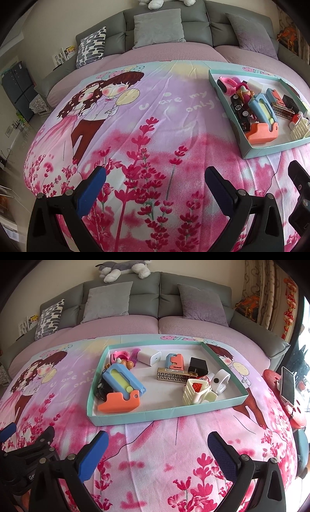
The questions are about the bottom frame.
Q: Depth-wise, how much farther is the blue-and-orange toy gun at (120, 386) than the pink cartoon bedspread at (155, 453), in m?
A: About 0.033 m.
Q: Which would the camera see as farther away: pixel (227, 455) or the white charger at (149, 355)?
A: The white charger at (149, 355).
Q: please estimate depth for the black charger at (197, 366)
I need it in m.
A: About 0.227 m.
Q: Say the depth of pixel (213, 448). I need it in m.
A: About 0.092 m.
